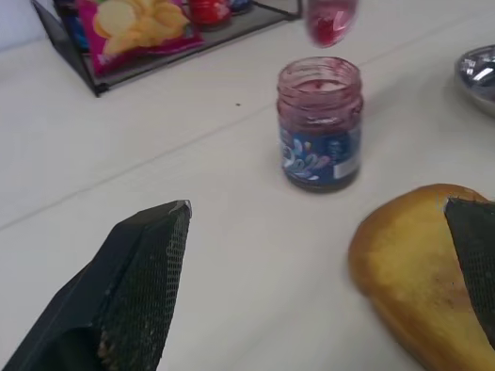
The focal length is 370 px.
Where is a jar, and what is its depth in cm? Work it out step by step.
Location: (320, 99)
Edge pixels: (279, 124), (359, 124)
Size in the image = 359 − 279 = 80 px
Real size ≈ 5.0 cm
Distance from the camera = focal length × real size / size in the image = 370 × 5.0 / 80 = 23.1 cm
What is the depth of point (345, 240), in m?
0.229
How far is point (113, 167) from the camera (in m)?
0.303
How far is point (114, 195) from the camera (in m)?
0.277
